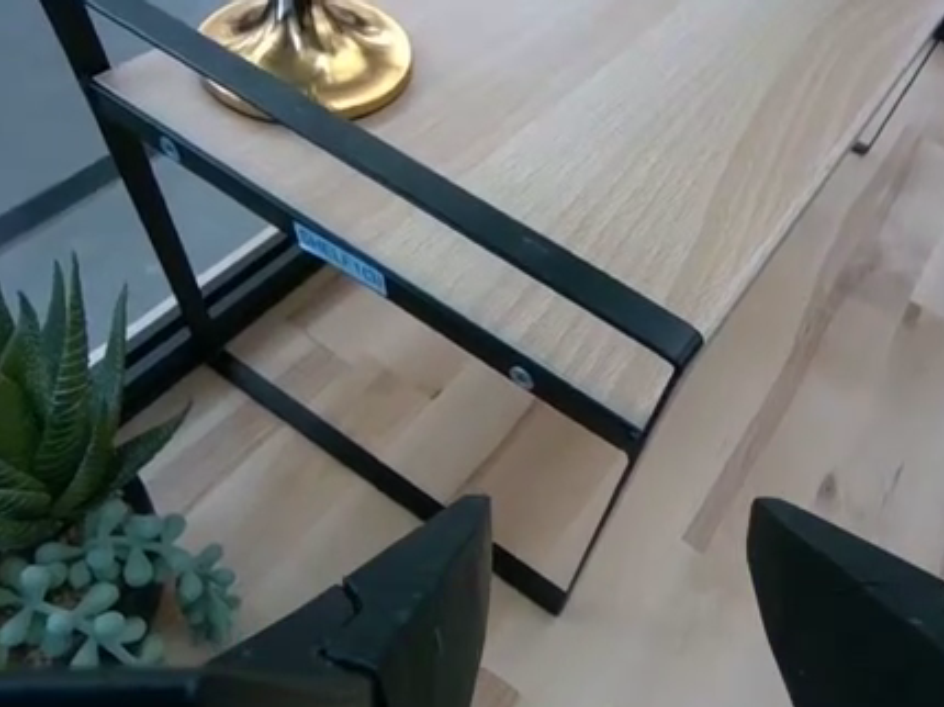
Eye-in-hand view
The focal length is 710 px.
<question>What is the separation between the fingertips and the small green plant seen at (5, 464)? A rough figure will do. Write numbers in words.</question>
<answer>seven inches</answer>
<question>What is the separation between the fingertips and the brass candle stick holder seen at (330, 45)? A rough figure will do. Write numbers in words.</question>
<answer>seven inches</answer>
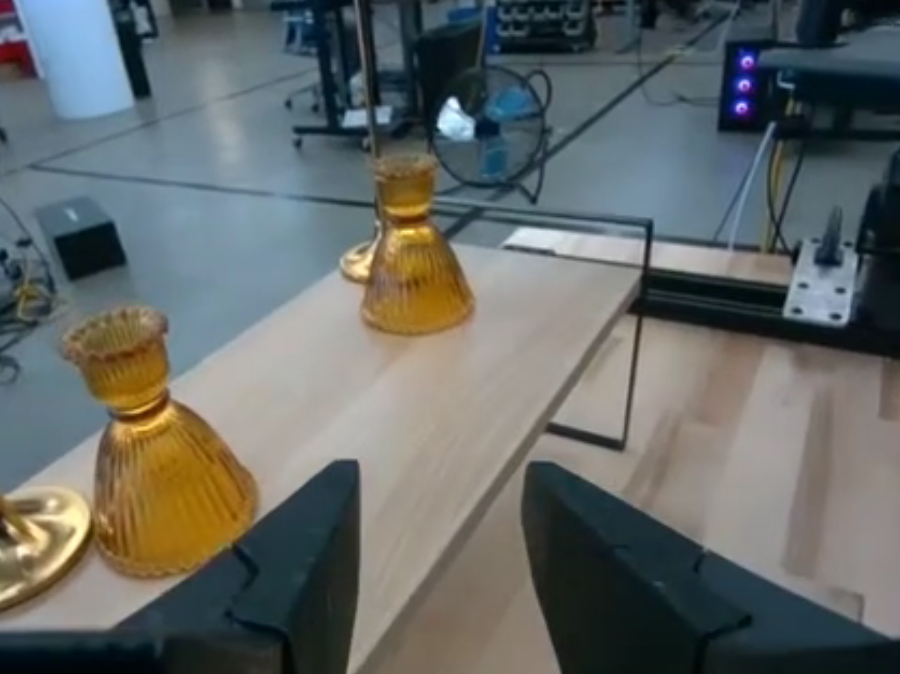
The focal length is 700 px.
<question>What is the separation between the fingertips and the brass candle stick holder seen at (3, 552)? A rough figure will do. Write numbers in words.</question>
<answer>nine inches</answer>
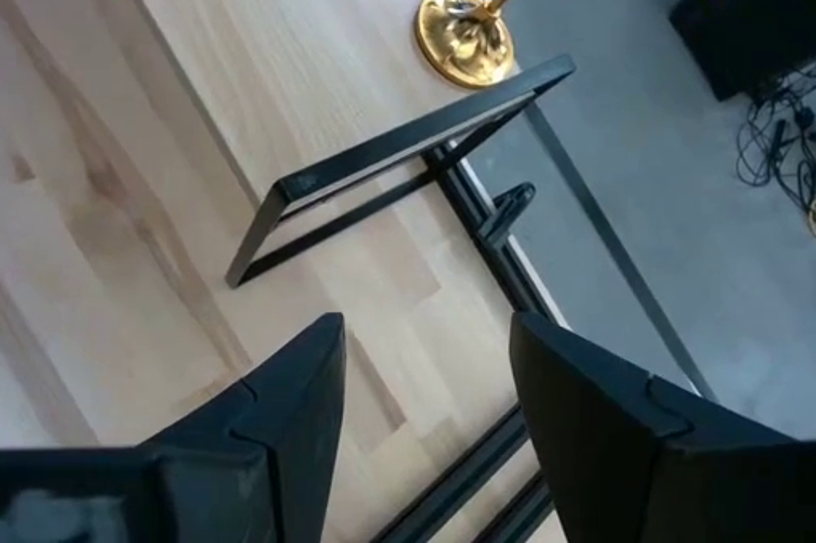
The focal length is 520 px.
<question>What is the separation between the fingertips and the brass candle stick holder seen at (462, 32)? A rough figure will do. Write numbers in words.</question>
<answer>ten inches</answer>
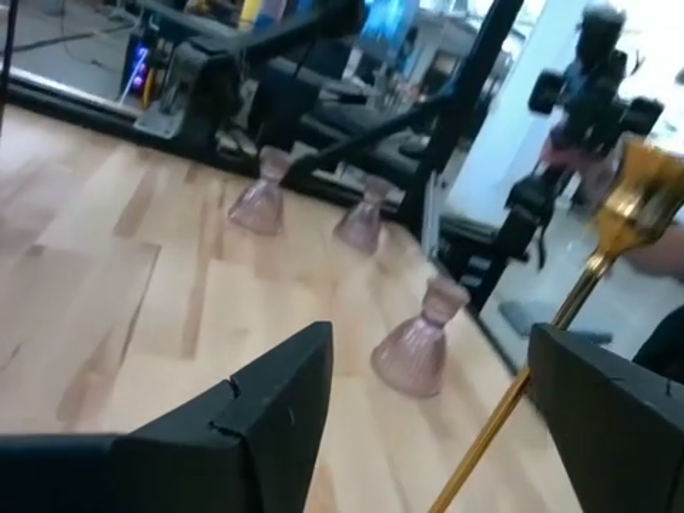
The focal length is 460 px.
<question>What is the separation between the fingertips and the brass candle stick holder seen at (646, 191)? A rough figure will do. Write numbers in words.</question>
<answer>three inches</answer>
